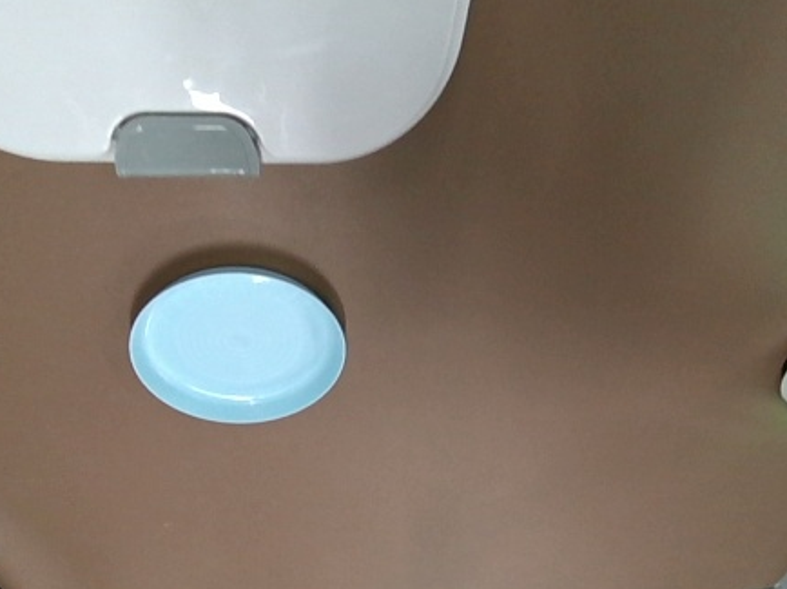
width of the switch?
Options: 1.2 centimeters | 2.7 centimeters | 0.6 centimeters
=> 2.7 centimeters
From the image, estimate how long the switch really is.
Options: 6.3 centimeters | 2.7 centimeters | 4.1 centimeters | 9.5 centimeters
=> 6.3 centimeters
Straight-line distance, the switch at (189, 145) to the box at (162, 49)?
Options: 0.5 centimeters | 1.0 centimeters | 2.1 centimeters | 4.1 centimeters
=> 4.1 centimeters
